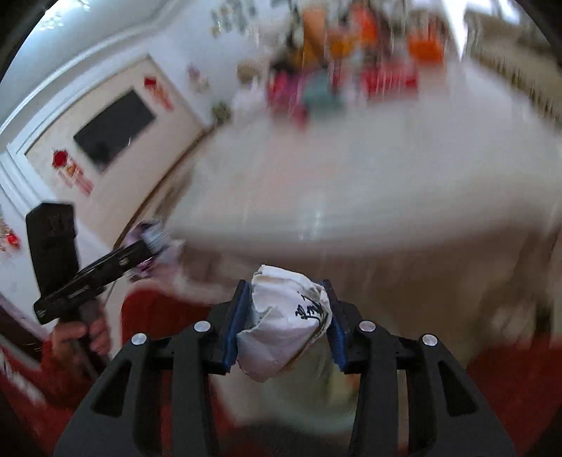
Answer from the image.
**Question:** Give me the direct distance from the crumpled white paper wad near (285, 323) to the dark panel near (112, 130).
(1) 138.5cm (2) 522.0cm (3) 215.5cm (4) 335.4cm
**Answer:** (4)

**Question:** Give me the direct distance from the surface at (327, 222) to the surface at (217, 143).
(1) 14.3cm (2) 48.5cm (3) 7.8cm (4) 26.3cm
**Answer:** (2)

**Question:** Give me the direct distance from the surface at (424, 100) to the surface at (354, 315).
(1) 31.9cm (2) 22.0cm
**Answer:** (1)

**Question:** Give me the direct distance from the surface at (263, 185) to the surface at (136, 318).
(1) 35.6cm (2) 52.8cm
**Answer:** (1)

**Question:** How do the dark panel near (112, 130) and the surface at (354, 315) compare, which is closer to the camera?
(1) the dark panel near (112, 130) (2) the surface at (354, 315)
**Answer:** (2)

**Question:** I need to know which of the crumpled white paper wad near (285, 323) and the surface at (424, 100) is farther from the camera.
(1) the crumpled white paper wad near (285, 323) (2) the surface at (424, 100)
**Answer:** (2)

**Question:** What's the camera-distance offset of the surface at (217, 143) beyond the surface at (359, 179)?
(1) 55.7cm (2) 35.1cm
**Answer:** (2)

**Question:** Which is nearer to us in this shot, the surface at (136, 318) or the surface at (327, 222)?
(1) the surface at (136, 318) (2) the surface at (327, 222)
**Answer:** (2)

